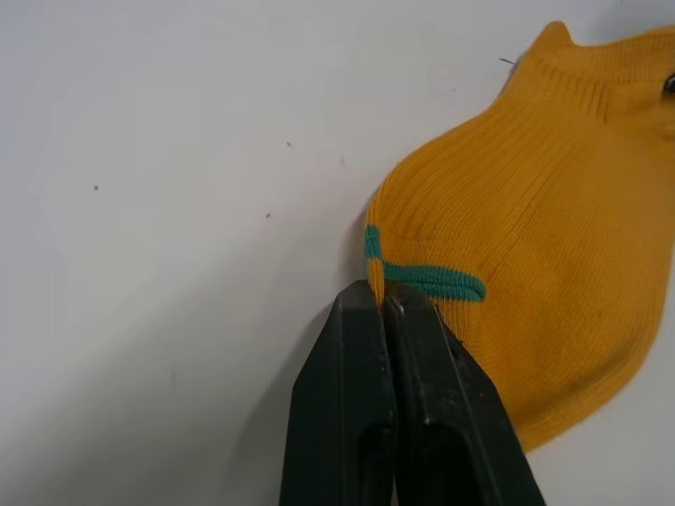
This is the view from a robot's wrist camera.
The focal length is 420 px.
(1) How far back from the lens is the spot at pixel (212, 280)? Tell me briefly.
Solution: The estimated depth of the spot at pixel (212, 280) from the camera is 3.9 inches.
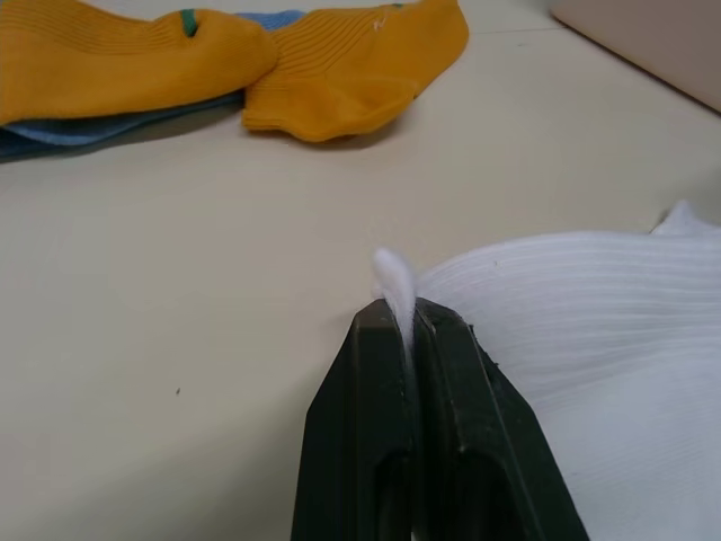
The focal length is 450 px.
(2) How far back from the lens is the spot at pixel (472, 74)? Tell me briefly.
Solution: The estimated depth of the spot at pixel (472, 74) from the camera is 10.8 inches.
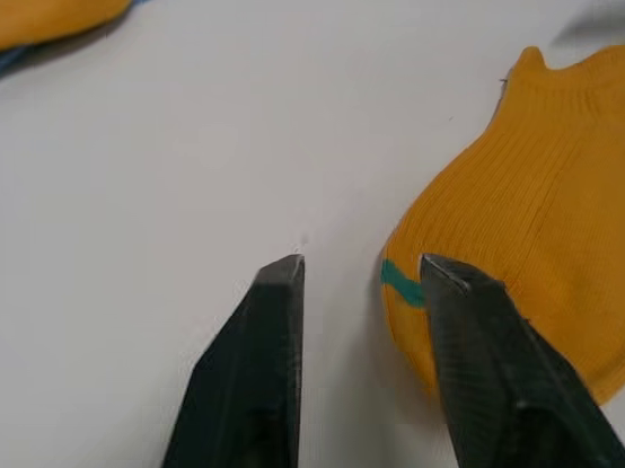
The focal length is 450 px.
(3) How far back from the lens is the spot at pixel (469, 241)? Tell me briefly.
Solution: The estimated depth of the spot at pixel (469, 241) from the camera is 5.6 inches.
